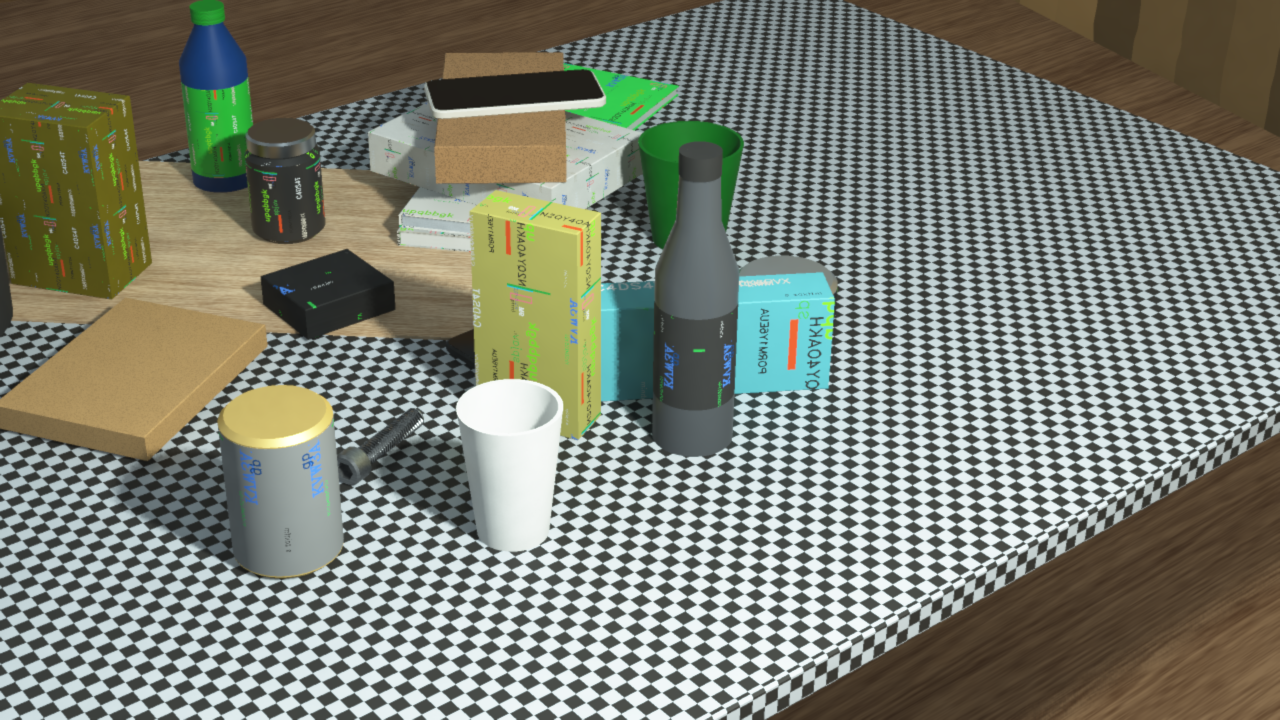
<question>How far does the cup seen at (511, 459) lie from the point of view of this shot?</question>
<answer>about 1.24m</answer>
<question>Does the point at (949, 63) fall at a range of less than 1m from the camera?</question>
<answer>nope</answer>
<question>distance the bottle seen at (215, 101) and the box seen at (71, 191)</question>
<answer>about 0.22m</answer>
